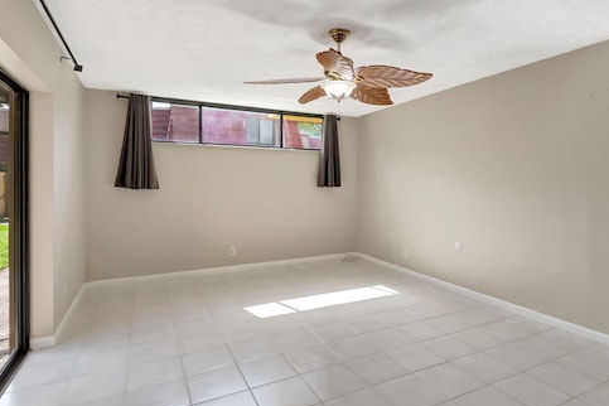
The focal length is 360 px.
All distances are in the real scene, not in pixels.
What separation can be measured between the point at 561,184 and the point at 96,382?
3.86 meters

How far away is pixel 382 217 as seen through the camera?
540 cm

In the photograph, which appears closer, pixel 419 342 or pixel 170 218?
pixel 419 342

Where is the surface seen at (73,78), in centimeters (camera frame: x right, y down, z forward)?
(-231, -126, 378)

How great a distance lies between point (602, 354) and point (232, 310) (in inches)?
125

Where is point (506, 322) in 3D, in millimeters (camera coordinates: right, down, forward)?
(1874, 1099, 3218)

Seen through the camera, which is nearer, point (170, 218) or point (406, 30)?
point (406, 30)

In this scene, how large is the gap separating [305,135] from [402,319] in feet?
10.9

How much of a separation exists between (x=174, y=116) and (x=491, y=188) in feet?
13.3

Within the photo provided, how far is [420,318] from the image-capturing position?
3.38 meters

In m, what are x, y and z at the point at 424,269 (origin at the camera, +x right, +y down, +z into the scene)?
(1.58, 0.86, 4.60)

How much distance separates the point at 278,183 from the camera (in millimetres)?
5447

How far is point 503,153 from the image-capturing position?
3460 millimetres

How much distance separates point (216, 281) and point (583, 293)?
3.96 meters

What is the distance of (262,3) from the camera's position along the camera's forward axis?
7.22ft

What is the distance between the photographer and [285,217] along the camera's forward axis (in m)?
5.52

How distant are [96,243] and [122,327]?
64.0 inches

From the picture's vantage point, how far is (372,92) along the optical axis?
9.54ft

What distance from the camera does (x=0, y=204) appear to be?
2447mm

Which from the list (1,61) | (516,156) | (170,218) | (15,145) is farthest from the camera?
(170,218)

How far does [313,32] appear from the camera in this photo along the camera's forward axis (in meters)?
2.59

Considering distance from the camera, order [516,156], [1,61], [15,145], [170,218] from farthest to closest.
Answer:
[170,218], [516,156], [15,145], [1,61]
